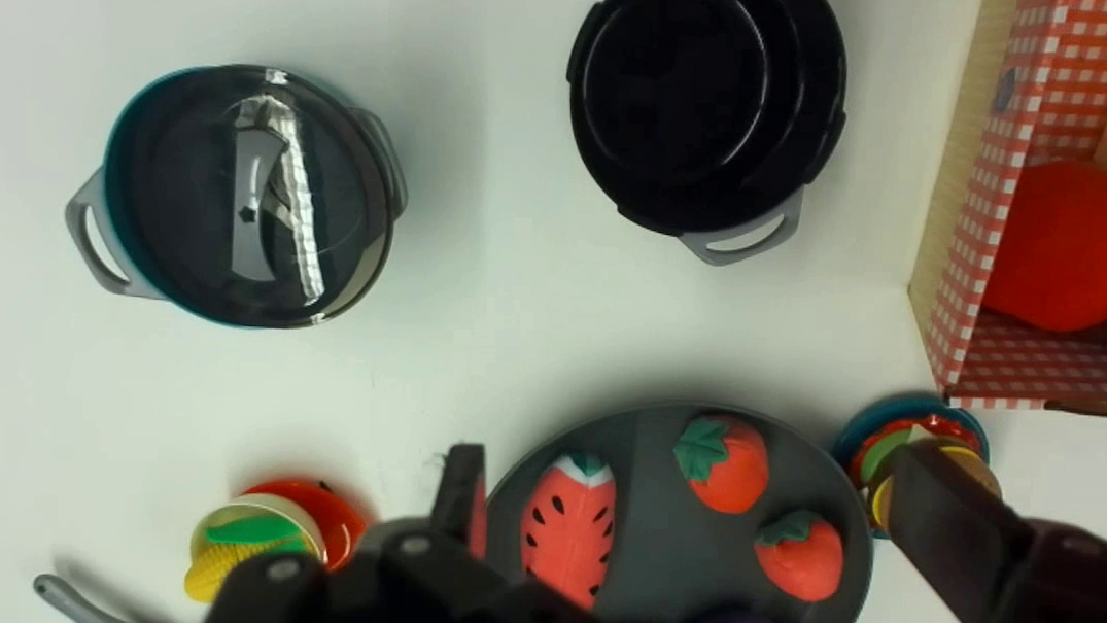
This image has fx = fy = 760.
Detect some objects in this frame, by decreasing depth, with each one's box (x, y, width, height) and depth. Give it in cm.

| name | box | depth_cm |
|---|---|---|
| blue bowl | [831, 393, 159, 77] | 44.6 |
| red strawberry toy | [755, 510, 88, 92] | 44.1 |
| watermelon slice toy | [520, 453, 96, 158] | 42.2 |
| watermelon slice toy | [673, 416, 96, 98] | 41.2 |
| black pot | [567, 0, 278, 265] | 38.5 |
| teal pot with lid | [66, 65, 341, 262] | 30.9 |

